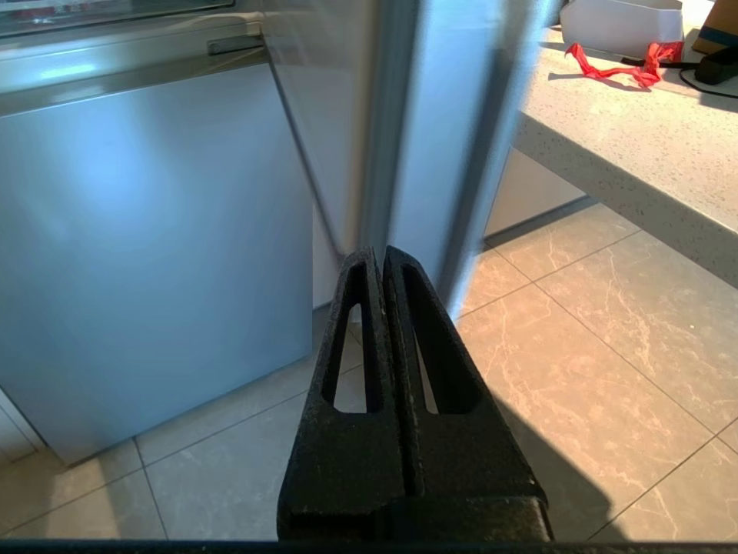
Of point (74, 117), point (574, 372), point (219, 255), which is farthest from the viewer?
point (574, 372)

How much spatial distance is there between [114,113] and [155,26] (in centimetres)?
14.1

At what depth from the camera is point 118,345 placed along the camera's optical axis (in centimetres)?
90.0

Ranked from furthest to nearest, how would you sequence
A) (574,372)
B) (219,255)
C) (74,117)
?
1. (574,372)
2. (219,255)
3. (74,117)

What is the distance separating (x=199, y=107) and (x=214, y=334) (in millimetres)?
484

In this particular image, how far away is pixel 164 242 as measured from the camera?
2.695ft

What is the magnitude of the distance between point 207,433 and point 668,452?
1.062 meters

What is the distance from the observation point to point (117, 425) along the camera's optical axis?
3.391 feet

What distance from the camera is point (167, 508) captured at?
3.315 feet

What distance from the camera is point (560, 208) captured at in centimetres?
174.8

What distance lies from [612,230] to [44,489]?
5.782ft

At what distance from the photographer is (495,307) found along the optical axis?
1.456 metres

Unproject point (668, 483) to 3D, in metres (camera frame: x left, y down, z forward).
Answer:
(-0.660, 0.456, 1.145)

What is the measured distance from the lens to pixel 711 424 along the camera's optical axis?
1.262 metres

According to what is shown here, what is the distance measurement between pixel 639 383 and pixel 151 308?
1.188 metres

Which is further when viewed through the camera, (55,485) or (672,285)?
(672,285)

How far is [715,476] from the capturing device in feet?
3.832

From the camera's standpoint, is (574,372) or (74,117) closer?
(74,117)

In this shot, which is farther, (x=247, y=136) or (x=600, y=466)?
(x=600, y=466)

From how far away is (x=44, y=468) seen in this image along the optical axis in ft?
3.404

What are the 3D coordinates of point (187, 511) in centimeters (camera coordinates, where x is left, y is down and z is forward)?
(37.4, 48.1, 101.0)

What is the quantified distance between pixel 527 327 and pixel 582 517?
50.1 cm

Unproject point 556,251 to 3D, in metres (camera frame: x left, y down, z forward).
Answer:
(-0.593, -0.084, 1.635)
